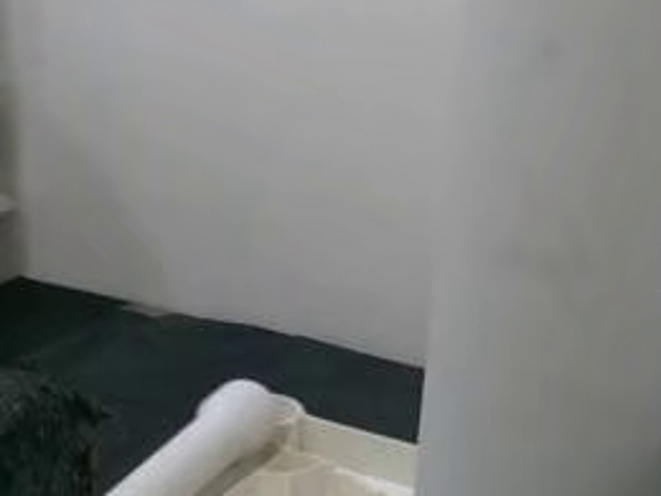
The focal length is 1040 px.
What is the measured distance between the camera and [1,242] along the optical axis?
953 mm

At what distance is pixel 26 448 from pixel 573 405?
1.80 inches

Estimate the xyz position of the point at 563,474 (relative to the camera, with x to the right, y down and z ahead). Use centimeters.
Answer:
(2.0, 1.9, 8.8)

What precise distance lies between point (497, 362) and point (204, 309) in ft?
2.672

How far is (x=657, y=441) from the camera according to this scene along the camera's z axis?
8.7 cm

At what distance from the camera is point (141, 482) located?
52.1 centimetres

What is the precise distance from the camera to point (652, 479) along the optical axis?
3.45 inches

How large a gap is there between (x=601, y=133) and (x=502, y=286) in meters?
0.015

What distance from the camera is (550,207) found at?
0.084 metres

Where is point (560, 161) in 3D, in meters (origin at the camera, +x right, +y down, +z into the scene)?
(0.018, -0.007, 0.083)

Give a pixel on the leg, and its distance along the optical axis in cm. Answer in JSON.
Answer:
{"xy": [606, 342], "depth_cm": 8.5}

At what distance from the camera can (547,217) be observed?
0.277 ft

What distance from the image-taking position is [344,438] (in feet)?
2.097

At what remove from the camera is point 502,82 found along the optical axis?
0.085 metres

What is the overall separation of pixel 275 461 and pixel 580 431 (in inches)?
21.32
